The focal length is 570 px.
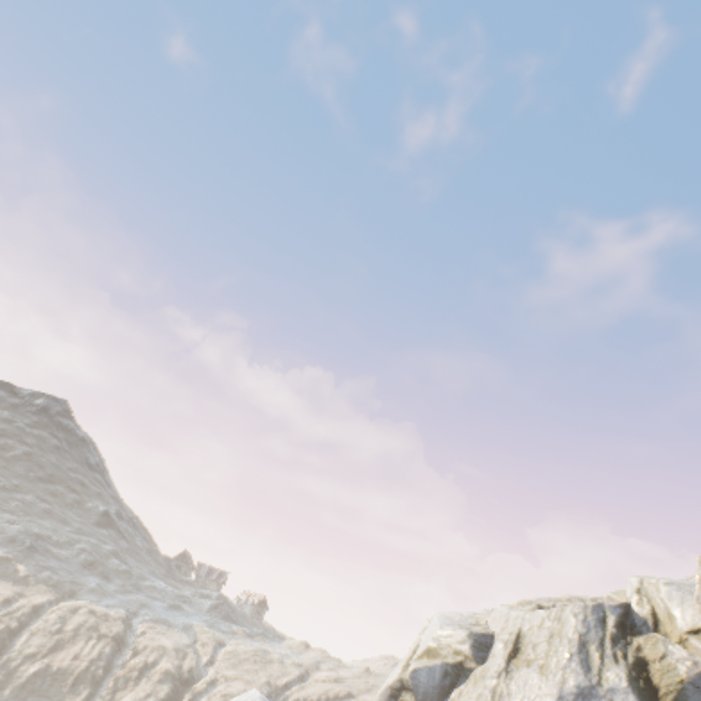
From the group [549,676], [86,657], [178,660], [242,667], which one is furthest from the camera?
[242,667]

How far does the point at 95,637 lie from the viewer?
170ft

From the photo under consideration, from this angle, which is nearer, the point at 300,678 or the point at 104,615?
the point at 104,615

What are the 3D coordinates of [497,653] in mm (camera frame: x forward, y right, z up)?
(29079, 7413, -15748)

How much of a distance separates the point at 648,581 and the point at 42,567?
65.9m

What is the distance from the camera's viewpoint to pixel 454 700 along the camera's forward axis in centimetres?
2944

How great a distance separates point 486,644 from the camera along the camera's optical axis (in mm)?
31414

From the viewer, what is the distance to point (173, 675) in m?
50.3

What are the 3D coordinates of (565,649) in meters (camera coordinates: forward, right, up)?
(25.33, 9.34, -13.37)

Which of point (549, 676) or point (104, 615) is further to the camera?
point (104, 615)

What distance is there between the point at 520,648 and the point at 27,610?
48.6 m

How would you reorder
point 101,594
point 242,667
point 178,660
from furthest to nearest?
point 101,594 > point 242,667 > point 178,660

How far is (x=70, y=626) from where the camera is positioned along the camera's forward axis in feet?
170

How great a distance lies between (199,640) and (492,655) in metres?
46.7

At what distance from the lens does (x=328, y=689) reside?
187ft

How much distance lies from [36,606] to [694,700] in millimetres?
57224

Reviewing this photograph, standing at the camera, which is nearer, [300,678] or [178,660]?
[178,660]

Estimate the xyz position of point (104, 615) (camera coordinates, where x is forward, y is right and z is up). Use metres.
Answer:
(56.94, -26.98, -29.14)

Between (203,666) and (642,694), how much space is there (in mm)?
48436

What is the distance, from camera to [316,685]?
58171 mm

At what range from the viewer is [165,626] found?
63097 millimetres

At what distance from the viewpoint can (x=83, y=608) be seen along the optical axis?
56.5 meters

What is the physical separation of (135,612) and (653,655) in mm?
60666
